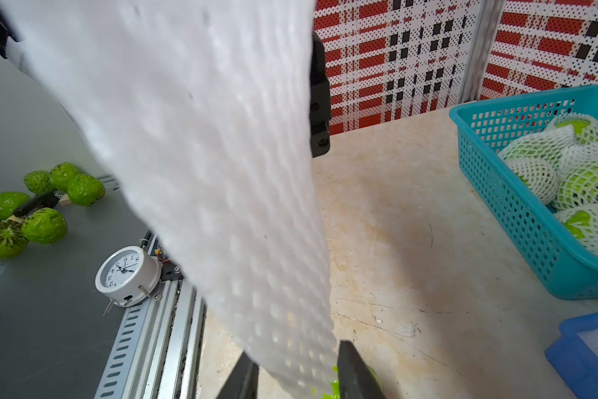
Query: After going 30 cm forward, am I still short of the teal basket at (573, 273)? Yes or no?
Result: no
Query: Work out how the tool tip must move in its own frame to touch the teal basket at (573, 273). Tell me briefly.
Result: Go 298 mm right, 79 mm down and 153 mm forward.
